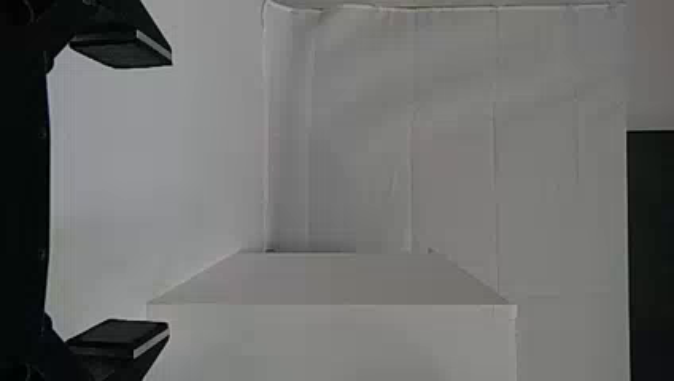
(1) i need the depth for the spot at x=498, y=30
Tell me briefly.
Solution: Close to 96 centimetres.
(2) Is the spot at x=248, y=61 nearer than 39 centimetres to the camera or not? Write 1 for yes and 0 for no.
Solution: 0
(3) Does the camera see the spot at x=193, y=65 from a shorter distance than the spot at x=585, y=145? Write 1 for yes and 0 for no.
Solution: 1
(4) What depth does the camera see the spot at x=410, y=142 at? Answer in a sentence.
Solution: It's 96 centimetres away.
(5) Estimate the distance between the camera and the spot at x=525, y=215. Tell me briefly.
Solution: About 95 centimetres from the camera.
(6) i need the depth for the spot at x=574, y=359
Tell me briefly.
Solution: Approximately 93 centimetres.
